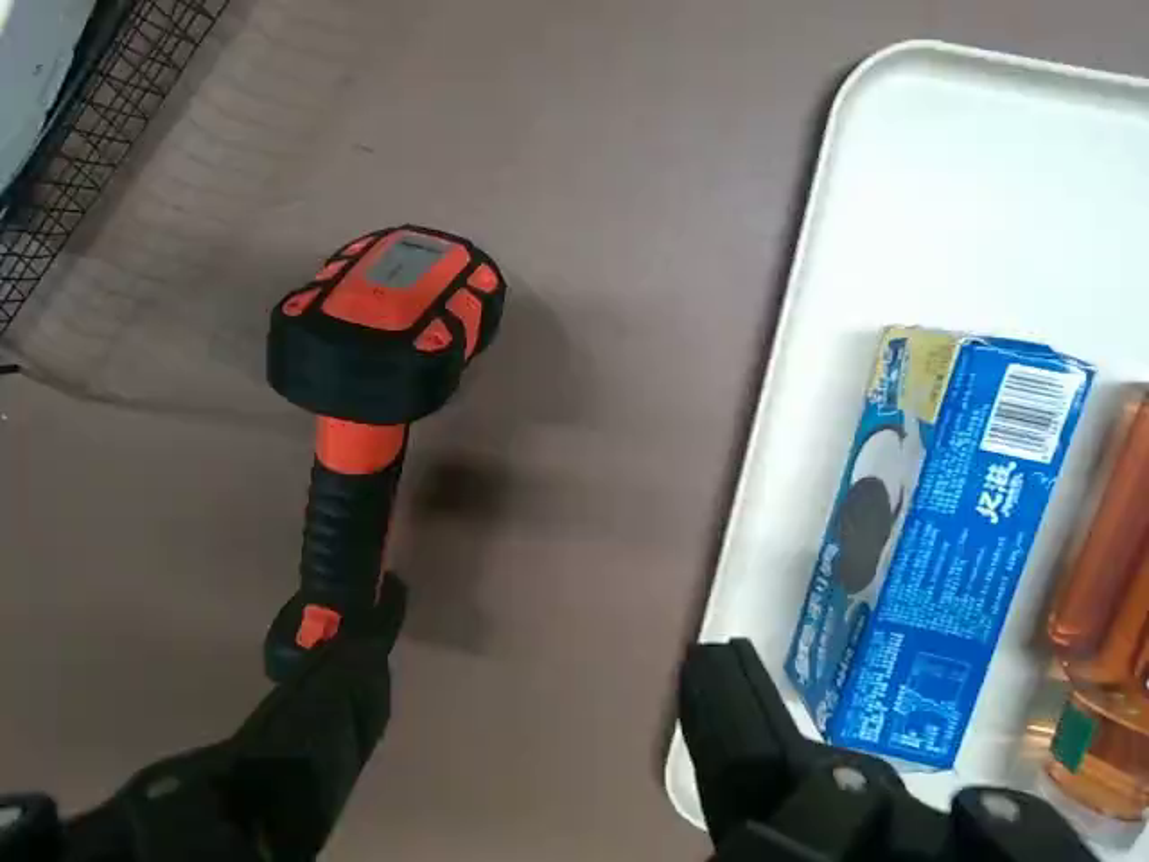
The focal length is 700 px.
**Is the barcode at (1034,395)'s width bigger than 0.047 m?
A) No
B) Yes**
A

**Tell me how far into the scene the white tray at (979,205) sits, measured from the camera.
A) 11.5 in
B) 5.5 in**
A

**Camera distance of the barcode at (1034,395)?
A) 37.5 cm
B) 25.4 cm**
B

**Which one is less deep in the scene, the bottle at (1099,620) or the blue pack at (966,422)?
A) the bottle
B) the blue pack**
B

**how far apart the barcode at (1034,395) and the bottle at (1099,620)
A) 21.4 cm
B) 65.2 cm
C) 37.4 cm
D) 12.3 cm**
D

